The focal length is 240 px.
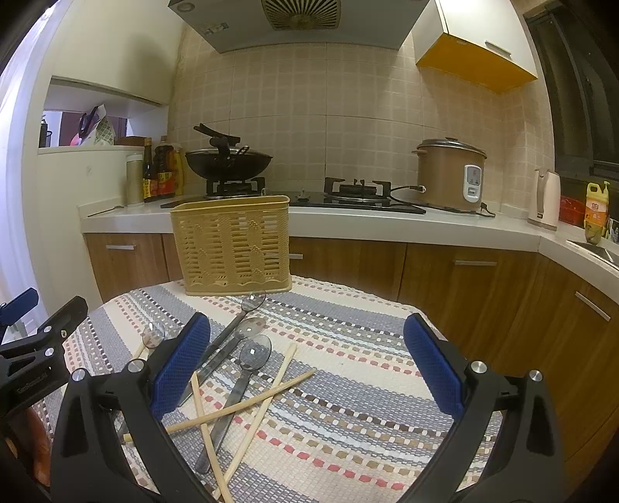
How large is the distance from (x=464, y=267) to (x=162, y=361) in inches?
24.29

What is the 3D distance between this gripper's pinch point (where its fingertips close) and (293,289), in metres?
0.265

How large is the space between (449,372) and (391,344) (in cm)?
21.0

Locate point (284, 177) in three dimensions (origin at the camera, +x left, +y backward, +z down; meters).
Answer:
(0.109, -1.034, -0.335)

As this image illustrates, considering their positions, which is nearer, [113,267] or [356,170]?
[113,267]

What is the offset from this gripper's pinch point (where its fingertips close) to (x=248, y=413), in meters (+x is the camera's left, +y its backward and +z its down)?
(0.054, -0.042, 0.107)

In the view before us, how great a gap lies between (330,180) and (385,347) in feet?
2.055

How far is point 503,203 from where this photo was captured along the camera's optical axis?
963mm

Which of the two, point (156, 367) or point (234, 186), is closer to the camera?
point (156, 367)

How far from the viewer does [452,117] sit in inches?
34.19

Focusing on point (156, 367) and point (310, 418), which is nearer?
point (156, 367)

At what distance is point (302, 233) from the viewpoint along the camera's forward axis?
1.610 ft

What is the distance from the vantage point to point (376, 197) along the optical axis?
73.3 cm

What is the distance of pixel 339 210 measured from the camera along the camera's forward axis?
0.522 meters

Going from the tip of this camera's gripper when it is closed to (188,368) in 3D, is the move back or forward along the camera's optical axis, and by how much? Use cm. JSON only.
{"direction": "back", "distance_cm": 5.1}

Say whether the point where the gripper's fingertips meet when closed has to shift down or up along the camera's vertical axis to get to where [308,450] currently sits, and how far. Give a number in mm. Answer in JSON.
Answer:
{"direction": "down", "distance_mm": 119}

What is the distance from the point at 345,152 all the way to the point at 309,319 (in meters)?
0.870

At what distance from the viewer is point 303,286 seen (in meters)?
0.400

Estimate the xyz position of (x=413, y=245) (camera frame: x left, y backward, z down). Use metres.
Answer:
(-0.234, -0.495, -0.015)

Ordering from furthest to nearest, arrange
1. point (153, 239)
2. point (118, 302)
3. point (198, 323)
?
1. point (153, 239)
2. point (118, 302)
3. point (198, 323)

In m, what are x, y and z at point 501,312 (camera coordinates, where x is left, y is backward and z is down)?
(-0.592, -0.533, 0.186)

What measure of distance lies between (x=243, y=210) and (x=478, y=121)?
1261 mm

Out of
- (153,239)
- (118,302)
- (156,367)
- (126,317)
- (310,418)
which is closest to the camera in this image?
(156,367)

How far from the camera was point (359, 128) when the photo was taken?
94.2 centimetres

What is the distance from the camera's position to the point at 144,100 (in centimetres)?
75.0

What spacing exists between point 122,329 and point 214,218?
8.85 inches

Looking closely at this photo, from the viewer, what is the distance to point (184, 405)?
0.551 ft
